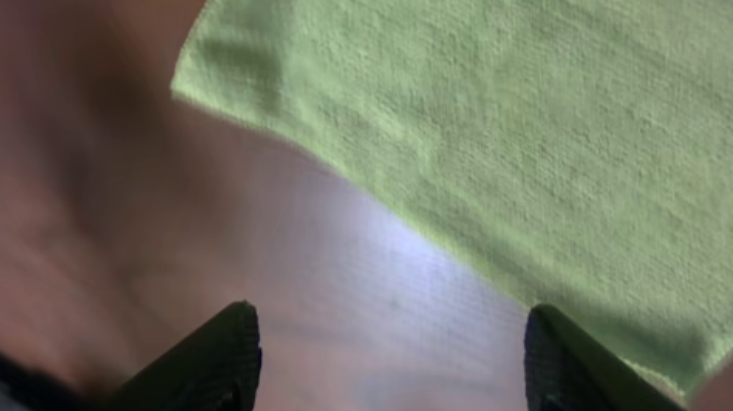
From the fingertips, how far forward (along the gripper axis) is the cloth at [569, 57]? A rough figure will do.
14 centimetres
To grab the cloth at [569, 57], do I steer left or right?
Right
